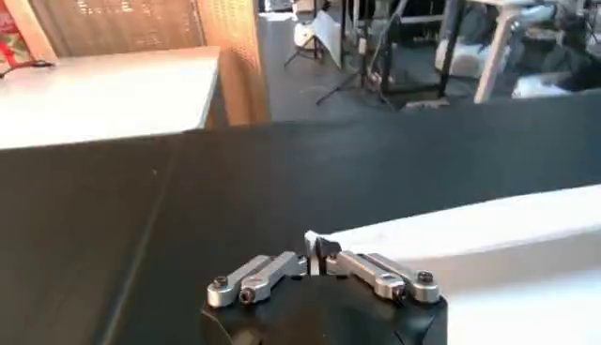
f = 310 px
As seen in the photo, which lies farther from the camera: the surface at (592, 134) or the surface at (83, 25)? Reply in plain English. The more distant is the surface at (83, 25).
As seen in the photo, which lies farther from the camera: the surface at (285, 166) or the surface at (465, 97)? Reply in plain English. The more distant is the surface at (465, 97).
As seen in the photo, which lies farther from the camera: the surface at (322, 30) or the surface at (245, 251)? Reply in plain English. The more distant is the surface at (322, 30).
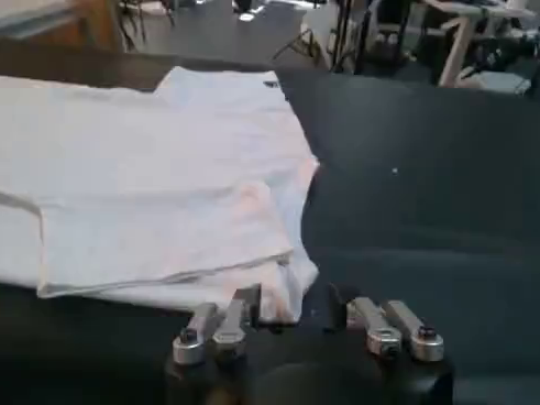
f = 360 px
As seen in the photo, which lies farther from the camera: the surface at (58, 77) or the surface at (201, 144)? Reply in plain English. The more distant is the surface at (58, 77).
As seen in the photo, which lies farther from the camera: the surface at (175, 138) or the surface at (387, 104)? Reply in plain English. The more distant is the surface at (387, 104).
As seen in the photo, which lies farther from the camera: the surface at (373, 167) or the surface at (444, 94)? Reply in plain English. The more distant is the surface at (444, 94).
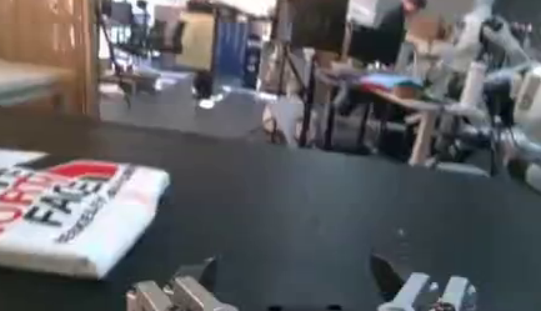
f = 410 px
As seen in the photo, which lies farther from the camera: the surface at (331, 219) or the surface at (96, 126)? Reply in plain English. The more distant is the surface at (96, 126).
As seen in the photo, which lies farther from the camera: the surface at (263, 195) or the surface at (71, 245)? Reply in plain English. The more distant is the surface at (263, 195).
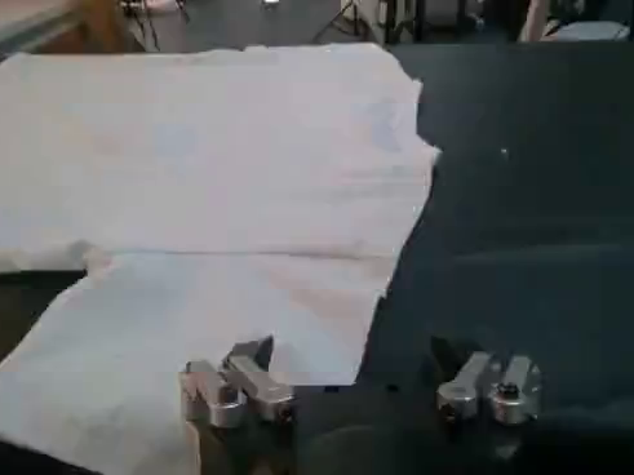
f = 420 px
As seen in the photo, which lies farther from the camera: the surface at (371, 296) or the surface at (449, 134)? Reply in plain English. The more distant is the surface at (449, 134).
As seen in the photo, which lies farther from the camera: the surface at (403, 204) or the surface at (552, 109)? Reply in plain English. The more distant is the surface at (552, 109).
